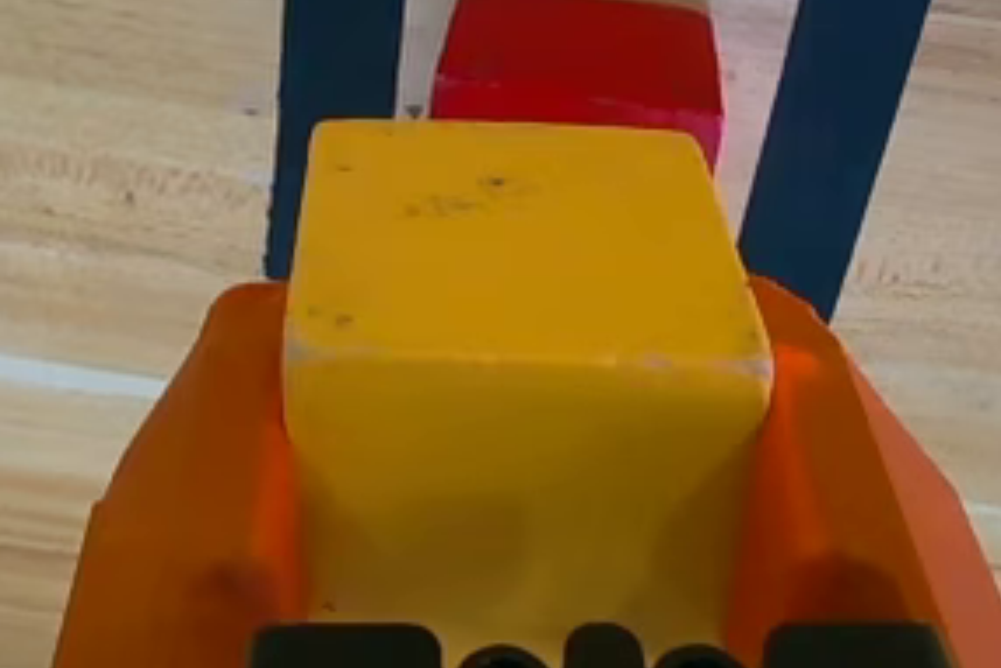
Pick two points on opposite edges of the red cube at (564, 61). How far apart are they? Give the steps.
True size: about 4.0 cm
Endpoints: (444, 41), (720, 89)
Apparent size = sqrt((720 - 444)^2 + (89 - 41)^2) = 280 px
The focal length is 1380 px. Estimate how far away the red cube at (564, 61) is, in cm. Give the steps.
Distance = focal length * true size / apparent size = 1380 * 4.0 / 280 = 19.7 cm
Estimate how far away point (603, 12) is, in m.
0.214
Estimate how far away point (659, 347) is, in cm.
11.4
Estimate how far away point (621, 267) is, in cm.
12.2
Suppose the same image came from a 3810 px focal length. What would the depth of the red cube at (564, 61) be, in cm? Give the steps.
Distance = focal length * true size / apparent size = 3810 * 4.0 / 280 = 54.4 cm
